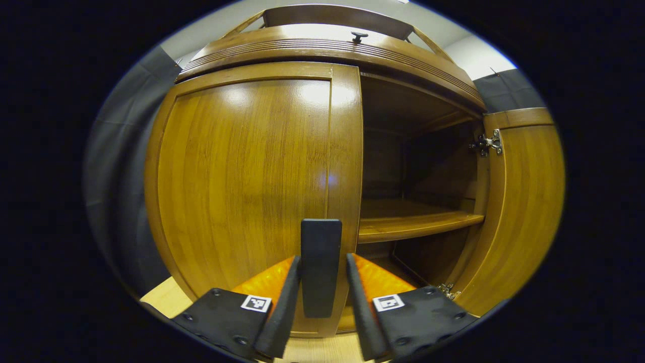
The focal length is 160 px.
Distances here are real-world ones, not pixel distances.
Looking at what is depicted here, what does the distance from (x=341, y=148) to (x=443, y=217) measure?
0.23m

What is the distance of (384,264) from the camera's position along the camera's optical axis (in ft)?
1.60

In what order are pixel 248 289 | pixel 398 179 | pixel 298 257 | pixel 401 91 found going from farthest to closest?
pixel 398 179
pixel 401 91
pixel 298 257
pixel 248 289

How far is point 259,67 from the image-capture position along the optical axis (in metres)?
0.13

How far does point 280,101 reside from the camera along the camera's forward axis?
5.38 inches

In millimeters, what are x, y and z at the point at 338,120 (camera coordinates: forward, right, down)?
(146, 16, -70)

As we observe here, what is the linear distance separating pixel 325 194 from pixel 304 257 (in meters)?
0.07

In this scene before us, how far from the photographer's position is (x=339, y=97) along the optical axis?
14.3cm

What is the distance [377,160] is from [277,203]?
41.3 centimetres

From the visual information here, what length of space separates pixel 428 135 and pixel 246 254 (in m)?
0.50

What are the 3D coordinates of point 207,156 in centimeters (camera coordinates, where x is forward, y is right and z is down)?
(13.2, -11.6, -3.2)

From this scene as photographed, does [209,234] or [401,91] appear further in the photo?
[401,91]

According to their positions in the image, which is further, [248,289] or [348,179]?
[348,179]

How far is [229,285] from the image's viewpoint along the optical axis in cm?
14.6

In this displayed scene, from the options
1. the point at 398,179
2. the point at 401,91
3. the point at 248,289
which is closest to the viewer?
the point at 248,289

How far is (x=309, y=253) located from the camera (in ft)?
0.39

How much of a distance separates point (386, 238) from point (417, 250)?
1.115ft

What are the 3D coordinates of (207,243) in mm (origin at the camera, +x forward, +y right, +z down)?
(139, -132, 79)

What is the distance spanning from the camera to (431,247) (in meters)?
0.33

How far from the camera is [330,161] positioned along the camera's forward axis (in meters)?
0.15

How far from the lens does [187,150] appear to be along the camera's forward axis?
12.7cm

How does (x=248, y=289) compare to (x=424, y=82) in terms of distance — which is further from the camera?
(x=424, y=82)

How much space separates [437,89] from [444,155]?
0.21 meters
